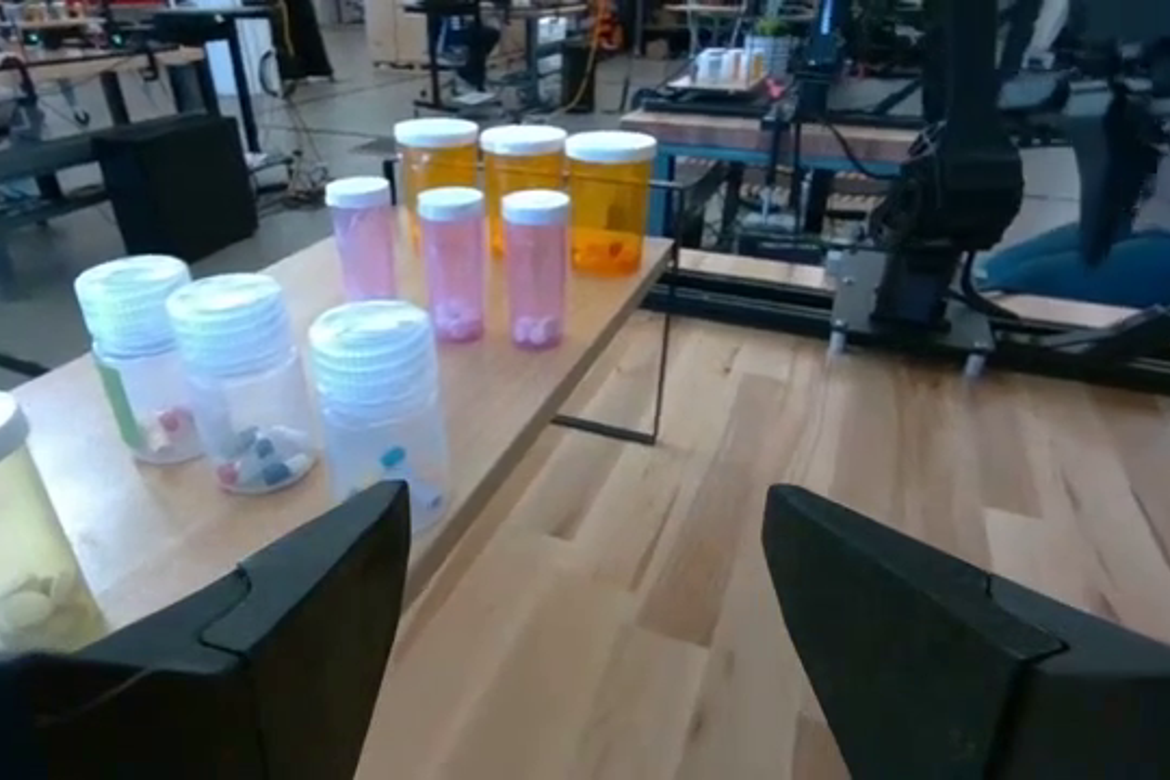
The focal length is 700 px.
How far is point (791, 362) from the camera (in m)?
0.59
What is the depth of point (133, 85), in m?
3.65
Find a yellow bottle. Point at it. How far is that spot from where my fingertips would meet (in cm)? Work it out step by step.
Where the fingertips would meet: at (602, 518), depth: about 11.0 cm
Yellow bottle: at (607, 152), depth: about 34.2 cm
Ahead = object depth - fingertip depth = 34.2 - 11.0 = 23.2 cm
Right of the fingertips: about 2.4 cm
Down from the fingertips: about -13.7 cm
Total distance = sqrt(ahead^2 + right^2 + down^2) = sqrt(23.2^2 + 2.4^2 + (-13.7)^2) = 27.0 cm
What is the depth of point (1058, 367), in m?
0.56
